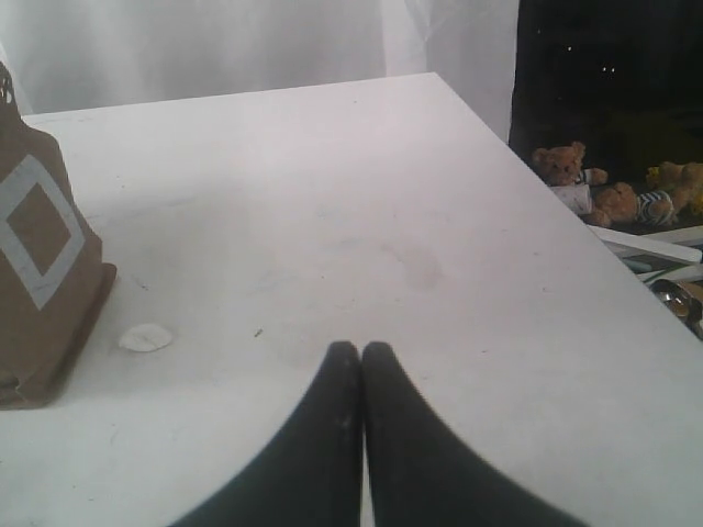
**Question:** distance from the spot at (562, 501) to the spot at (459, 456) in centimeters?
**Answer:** around 22.0 cm

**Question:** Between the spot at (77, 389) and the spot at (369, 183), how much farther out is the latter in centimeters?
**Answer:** around 17.8 cm

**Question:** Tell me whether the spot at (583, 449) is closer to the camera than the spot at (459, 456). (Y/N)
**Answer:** N

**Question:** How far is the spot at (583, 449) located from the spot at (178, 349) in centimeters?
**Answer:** around 23.8 cm

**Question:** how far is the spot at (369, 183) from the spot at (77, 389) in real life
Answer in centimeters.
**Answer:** around 28.8 cm

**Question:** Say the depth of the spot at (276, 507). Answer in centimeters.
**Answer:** around 6.2 cm

